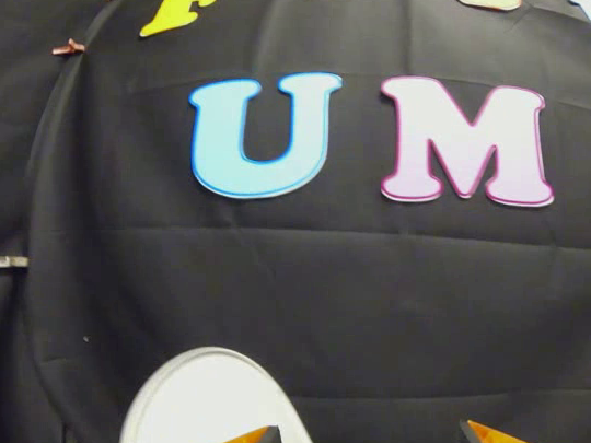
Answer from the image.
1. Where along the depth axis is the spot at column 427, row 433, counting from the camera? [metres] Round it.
~0.61 metres
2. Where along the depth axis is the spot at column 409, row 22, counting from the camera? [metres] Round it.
~0.73 metres
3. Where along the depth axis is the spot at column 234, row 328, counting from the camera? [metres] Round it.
~0.70 metres
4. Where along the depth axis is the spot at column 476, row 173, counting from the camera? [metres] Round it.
~0.66 metres
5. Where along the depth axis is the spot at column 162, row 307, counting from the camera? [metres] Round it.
~0.73 metres
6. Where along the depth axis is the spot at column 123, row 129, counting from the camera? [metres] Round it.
~0.81 metres
